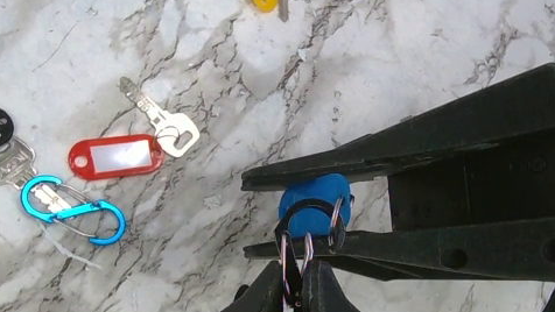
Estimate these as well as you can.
Query: Does the red key tag measure less than 2 inches from side to side?
Result: yes
Query: Along the viewing direction, how far away is the silver key @ x=171, y=126? Roughly is fine. Tell me briefly.
Result: 10 inches from the camera.
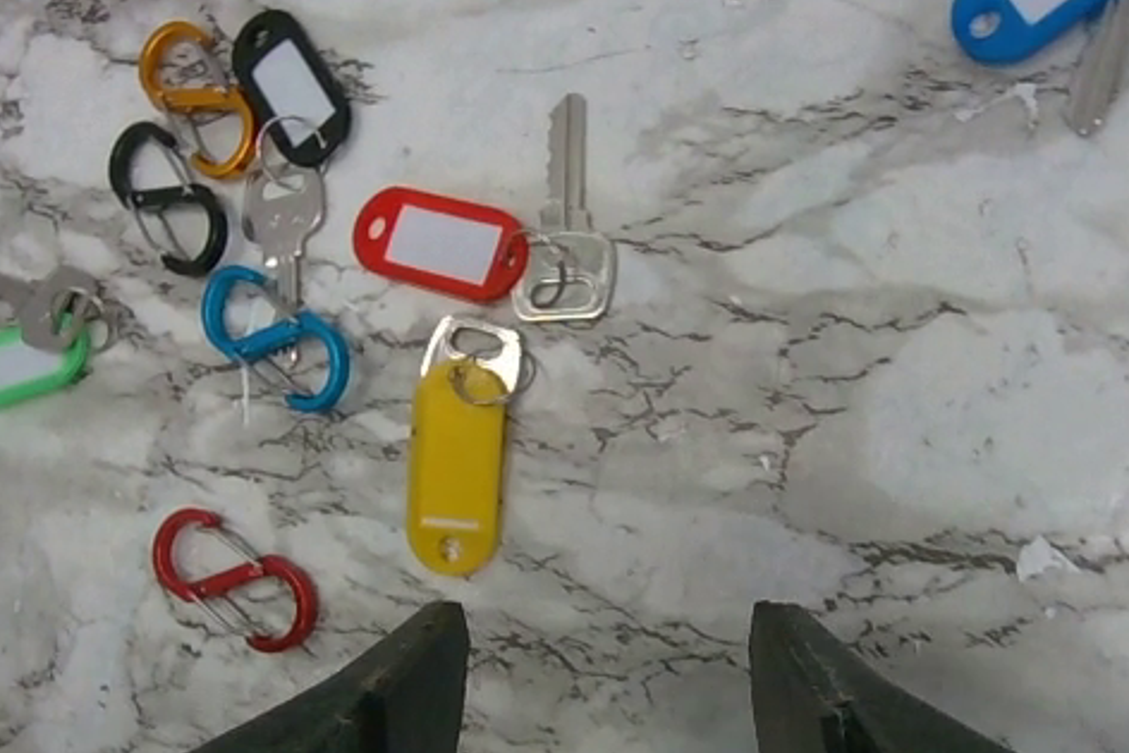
Query: Along the viewing direction, how far away is the yellow-tagged key @ x=462, y=398? Roughly is fine. Tell me briefly.
Result: 8 inches from the camera.
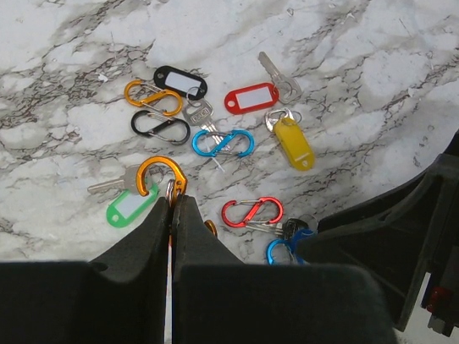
Query: Along the viewing direction, how far away is the green tag @ x=129, y=205? Roughly is fine. Tell me briefly.
Result: 11 inches from the camera.
